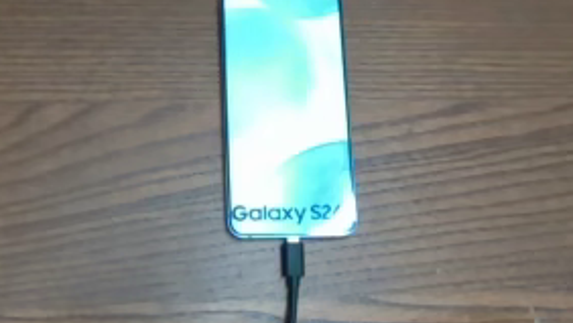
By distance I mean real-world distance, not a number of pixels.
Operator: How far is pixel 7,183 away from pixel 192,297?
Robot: Looks like 12.3 centimeters.
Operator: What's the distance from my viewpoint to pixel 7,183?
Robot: 36.5 centimeters.
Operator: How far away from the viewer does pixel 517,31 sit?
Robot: About 45.6 centimeters from the camera.
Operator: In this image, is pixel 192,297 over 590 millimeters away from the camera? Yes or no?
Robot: No
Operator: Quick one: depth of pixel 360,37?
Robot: About 43.3 centimeters from the camera.
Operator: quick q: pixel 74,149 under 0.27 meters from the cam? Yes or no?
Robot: No
